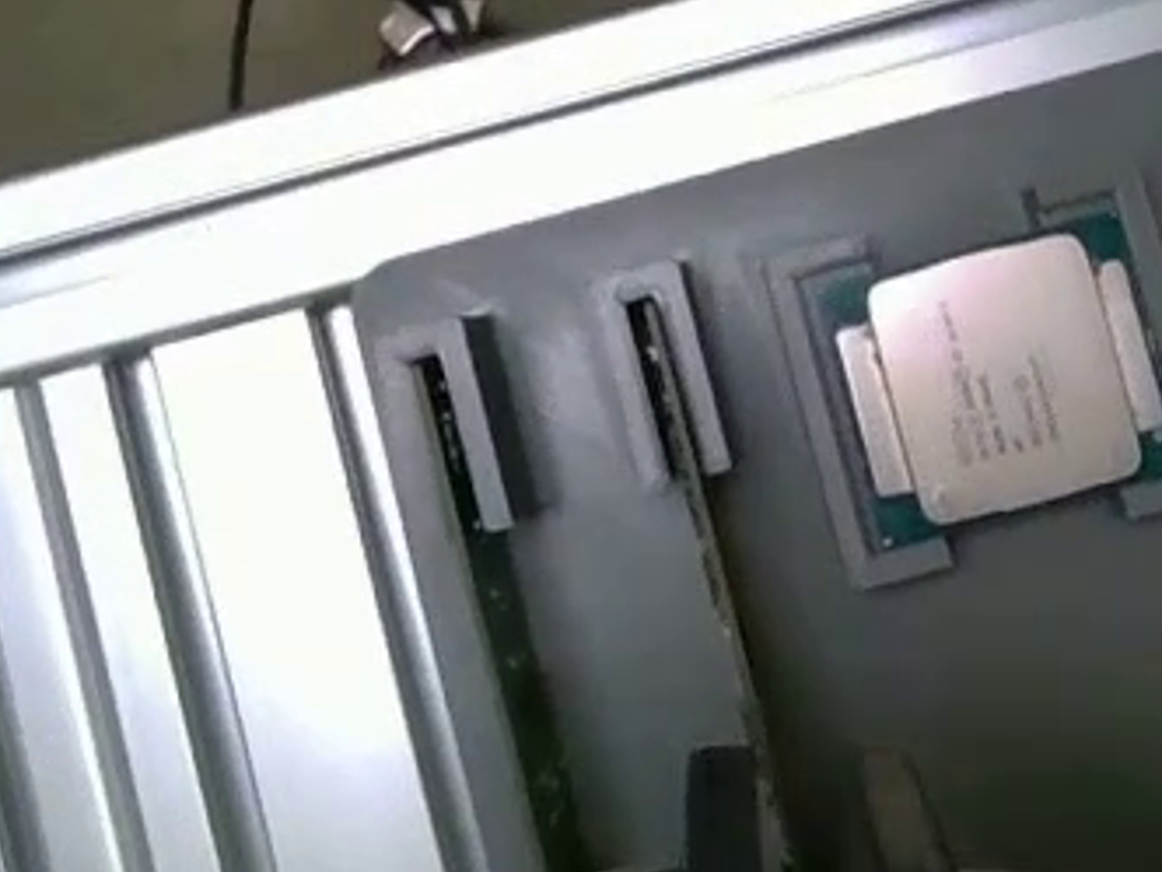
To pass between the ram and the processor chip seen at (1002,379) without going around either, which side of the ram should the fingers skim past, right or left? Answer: right
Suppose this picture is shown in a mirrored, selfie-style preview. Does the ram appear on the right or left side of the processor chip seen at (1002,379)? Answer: right
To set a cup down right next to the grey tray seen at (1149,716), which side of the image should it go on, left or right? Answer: right
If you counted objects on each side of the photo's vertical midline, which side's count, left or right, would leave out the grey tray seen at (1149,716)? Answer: left
